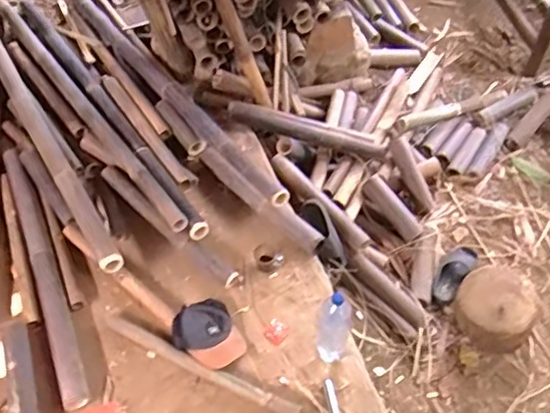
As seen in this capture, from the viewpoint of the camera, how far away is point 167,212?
1.899 m

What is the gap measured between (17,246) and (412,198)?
1.474 meters

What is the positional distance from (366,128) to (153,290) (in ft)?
3.762

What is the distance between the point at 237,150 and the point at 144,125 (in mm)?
397

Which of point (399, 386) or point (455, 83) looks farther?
point (455, 83)

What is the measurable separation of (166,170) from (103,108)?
44.9 cm

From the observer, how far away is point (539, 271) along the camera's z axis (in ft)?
7.033

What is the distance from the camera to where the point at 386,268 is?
211.3cm

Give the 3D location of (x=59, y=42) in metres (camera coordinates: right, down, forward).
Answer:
(-0.922, -0.701, 2.462)

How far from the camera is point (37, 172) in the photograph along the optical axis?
6.810 feet

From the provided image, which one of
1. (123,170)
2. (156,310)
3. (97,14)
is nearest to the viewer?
(156,310)

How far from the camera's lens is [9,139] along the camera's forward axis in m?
2.191

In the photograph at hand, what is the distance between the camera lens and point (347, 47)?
2.470 meters

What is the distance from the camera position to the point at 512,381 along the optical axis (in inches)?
75.46

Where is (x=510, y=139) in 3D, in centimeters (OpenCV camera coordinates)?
(102.6, -29.0, 250.5)

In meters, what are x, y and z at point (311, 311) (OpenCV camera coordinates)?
(0.116, 0.336, 1.844)

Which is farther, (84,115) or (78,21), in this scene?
(78,21)

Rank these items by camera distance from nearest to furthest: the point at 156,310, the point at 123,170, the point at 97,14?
the point at 156,310, the point at 123,170, the point at 97,14

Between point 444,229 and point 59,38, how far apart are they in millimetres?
1789

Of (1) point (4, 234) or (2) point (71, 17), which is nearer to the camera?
(1) point (4, 234)

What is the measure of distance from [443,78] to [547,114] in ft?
1.682

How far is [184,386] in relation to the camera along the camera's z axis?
5.497 ft

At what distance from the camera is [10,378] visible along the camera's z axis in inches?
65.69
